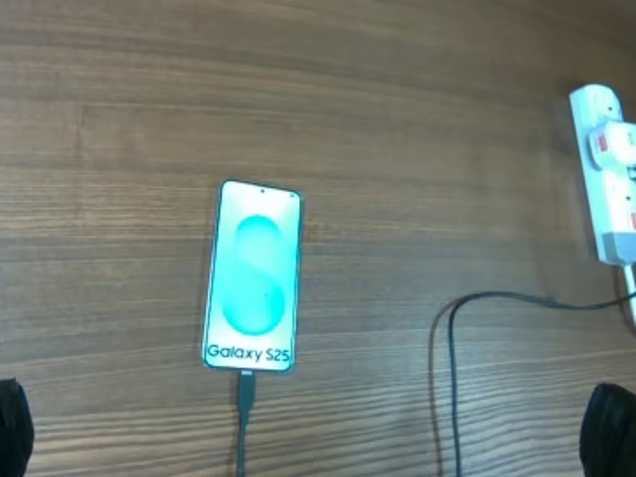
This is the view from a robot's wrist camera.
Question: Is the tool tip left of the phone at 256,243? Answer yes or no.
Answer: No

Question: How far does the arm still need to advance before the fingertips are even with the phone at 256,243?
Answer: 32 cm or so.

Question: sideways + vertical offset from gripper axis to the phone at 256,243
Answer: It's 5 cm to the left and 15 cm down.

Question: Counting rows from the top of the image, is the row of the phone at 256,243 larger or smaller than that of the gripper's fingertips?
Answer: The row number is smaller for the phone at 256,243.

